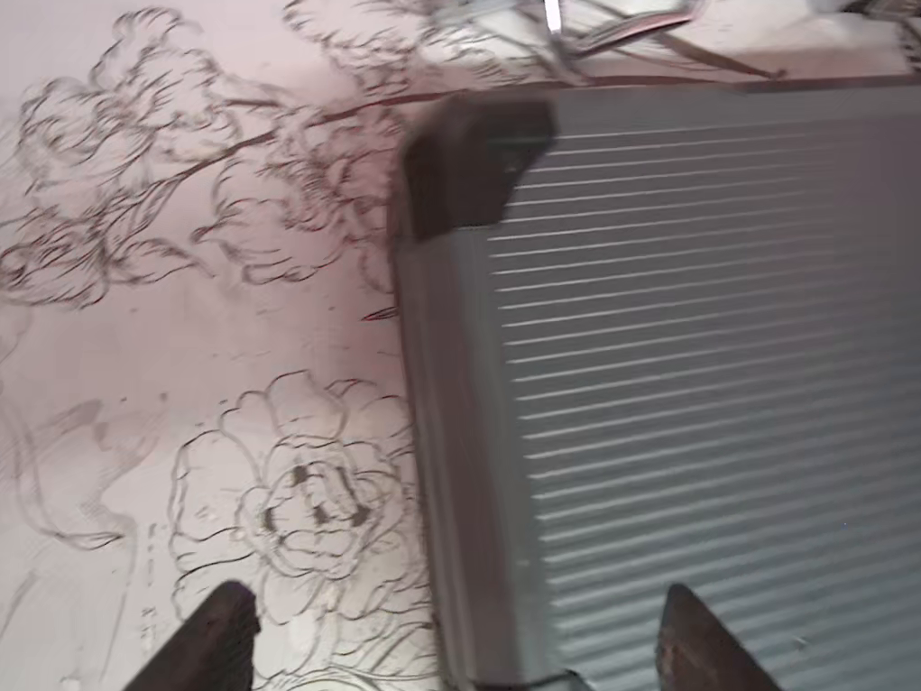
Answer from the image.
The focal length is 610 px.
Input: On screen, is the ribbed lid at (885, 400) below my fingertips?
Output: No.
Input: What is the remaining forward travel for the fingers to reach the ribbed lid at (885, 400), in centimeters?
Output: Projected onto the approach axis, the distance from the fingertips to the ribbed lid at (885, 400) comes to 9.1 cm.
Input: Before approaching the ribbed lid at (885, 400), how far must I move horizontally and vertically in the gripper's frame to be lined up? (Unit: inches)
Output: The alignment correction needed for the ribbed lid at (885, 400) in gripper coordinates is 5.3 in to the right and 1.2 in down.
